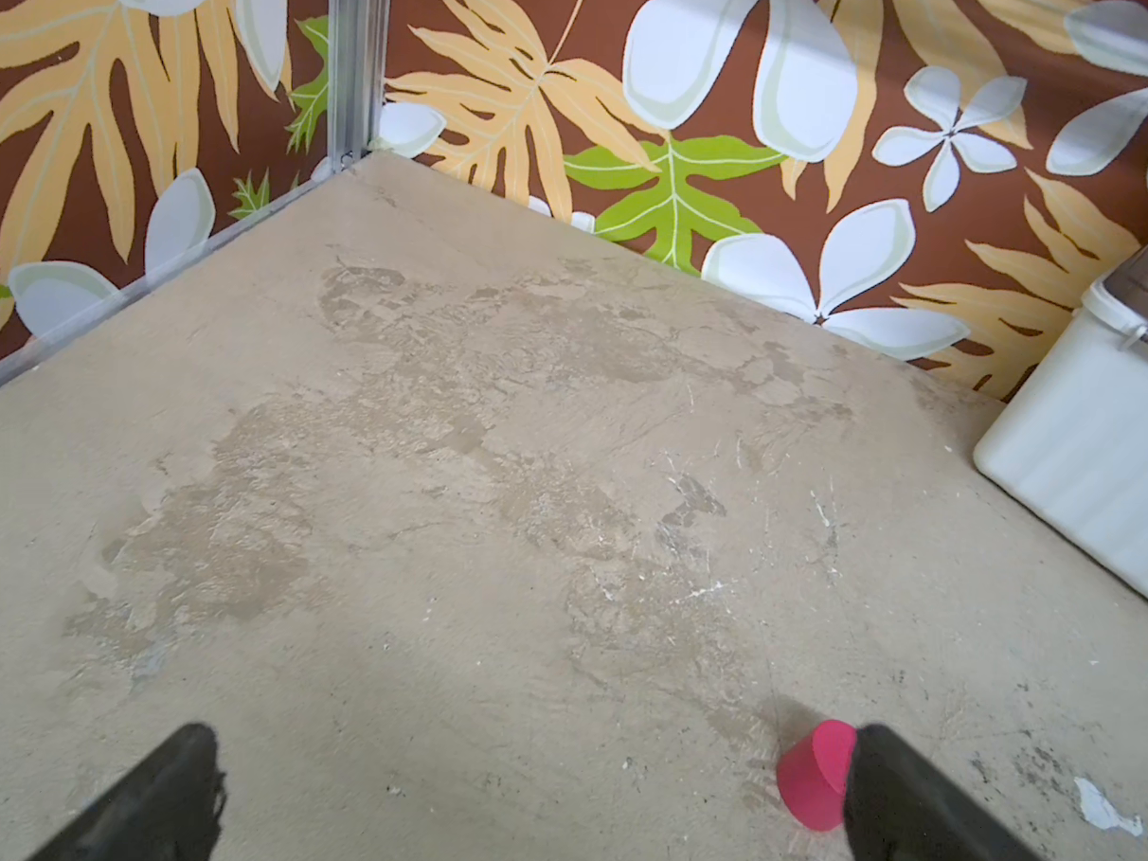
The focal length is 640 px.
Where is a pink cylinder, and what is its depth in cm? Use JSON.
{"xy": [813, 777], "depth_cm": 25.0}
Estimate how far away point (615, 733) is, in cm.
27.0
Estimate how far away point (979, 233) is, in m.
0.509
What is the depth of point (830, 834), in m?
0.260
